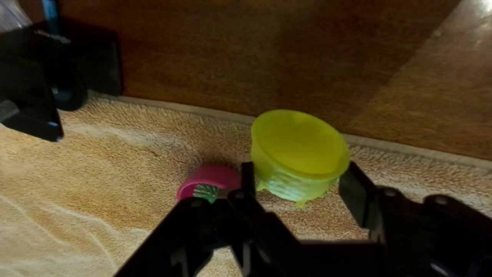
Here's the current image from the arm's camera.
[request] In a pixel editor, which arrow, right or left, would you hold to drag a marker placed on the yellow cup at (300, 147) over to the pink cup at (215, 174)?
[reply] left
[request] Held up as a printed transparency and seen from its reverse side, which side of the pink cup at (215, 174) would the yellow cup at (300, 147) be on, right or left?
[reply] left
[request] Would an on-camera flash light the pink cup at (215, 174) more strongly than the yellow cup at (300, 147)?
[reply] no
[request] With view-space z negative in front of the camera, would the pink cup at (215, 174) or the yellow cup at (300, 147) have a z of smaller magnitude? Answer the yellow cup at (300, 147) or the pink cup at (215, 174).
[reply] the yellow cup
